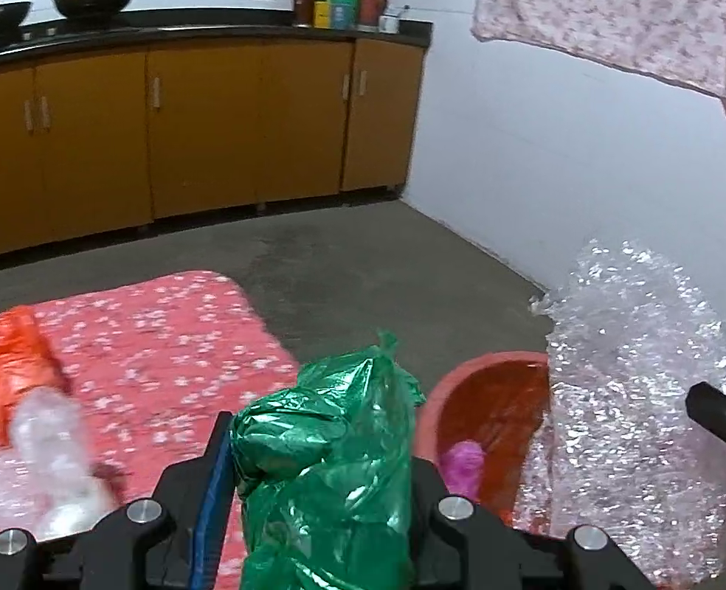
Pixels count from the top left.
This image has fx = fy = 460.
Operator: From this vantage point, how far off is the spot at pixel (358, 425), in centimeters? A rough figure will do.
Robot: 10 centimeters
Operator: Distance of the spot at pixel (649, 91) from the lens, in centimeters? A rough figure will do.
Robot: 106 centimeters
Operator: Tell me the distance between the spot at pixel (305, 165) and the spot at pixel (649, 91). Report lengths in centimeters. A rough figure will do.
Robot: 132 centimeters
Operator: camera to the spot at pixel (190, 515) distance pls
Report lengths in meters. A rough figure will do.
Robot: 0.07 meters
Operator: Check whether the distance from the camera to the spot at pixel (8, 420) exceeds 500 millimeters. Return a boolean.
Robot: False
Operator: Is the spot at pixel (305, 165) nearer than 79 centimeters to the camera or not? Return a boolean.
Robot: False
